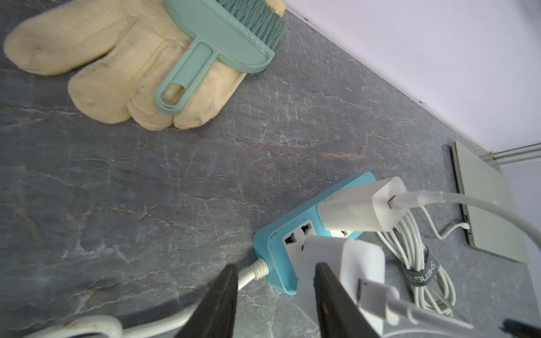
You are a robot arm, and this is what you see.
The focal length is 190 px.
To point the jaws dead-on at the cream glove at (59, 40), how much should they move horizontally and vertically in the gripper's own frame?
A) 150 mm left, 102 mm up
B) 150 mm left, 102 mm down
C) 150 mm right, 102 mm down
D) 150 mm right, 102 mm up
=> A)
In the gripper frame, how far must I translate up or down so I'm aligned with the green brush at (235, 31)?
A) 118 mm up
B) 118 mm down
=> A)
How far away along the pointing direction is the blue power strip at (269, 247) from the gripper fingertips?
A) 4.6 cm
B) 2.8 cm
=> A)
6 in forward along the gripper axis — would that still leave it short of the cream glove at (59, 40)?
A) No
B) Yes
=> A)
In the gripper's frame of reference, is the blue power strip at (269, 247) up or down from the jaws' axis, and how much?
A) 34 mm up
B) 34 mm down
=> B)
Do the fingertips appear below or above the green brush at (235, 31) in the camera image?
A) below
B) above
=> A)
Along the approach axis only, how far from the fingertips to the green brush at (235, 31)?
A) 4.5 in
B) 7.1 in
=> B)
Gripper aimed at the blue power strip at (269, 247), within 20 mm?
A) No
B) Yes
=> A)
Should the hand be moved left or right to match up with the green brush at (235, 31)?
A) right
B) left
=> B)
